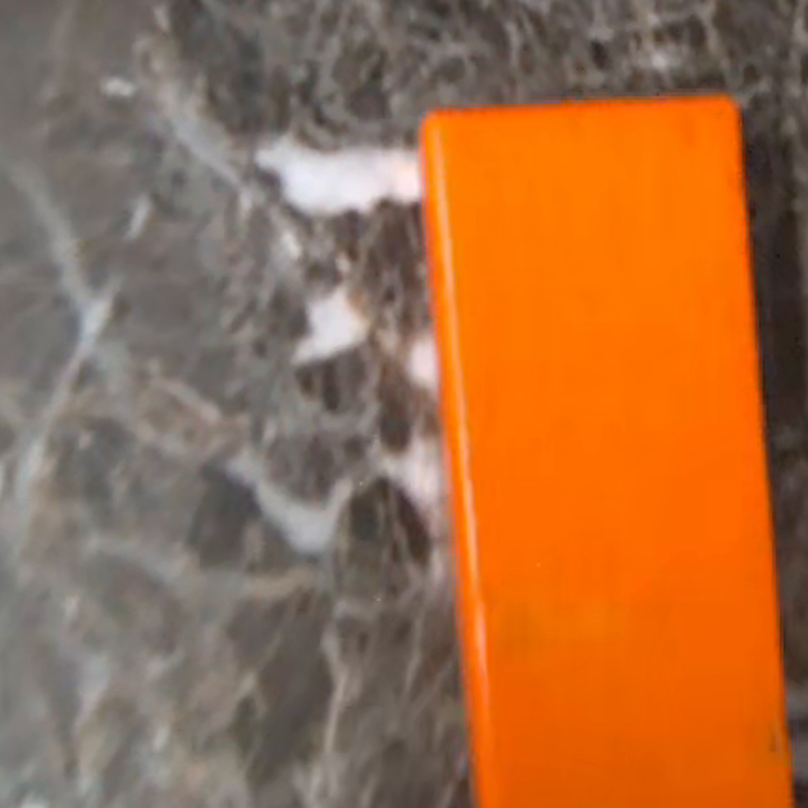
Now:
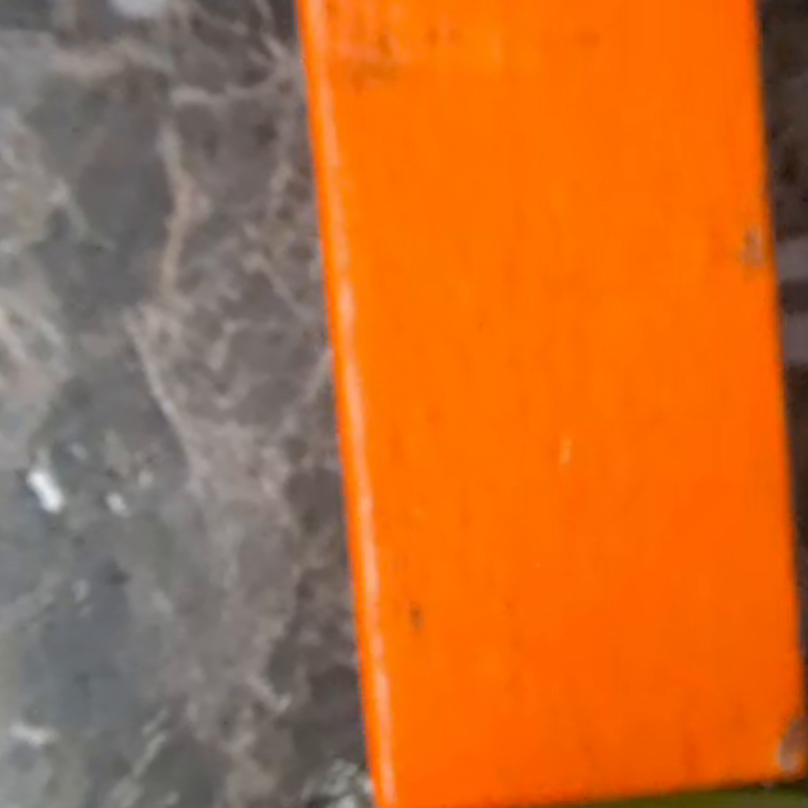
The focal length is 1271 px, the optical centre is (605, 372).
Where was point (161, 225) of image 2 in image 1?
[324, 704]
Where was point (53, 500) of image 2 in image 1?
out of view
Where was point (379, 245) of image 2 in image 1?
[520, 761]
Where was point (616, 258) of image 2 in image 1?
[683, 760]
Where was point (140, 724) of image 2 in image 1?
out of view
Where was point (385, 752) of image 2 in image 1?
out of view
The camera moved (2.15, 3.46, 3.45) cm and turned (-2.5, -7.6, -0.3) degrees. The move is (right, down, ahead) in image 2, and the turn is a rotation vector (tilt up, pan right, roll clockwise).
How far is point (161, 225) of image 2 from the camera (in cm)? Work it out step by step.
Same point in image 1: (324, 704)
Lens distortion: small, but non-square pixels can throw off triangulation
Depth ≈ 9.3 cm
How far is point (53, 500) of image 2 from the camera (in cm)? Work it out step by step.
Same point in image 1: out of view, so can't triangulate
Depth ≈ 9.3 cm
